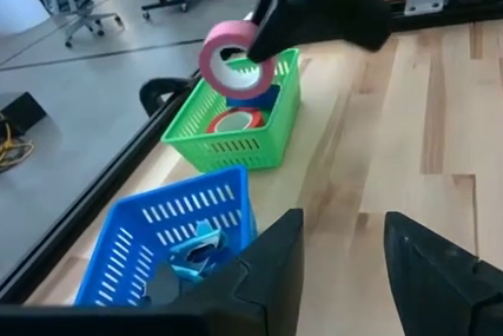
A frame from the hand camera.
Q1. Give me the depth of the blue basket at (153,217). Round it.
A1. 31 cm

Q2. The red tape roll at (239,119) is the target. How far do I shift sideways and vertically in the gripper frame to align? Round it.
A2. 9 cm to the left / 4 cm down

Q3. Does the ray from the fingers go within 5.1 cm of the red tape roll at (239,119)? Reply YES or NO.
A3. NO

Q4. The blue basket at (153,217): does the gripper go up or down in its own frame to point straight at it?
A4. down

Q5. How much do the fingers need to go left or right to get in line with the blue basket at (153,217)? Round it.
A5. 14 cm to the left

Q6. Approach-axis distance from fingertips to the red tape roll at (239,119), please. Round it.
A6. 31 cm

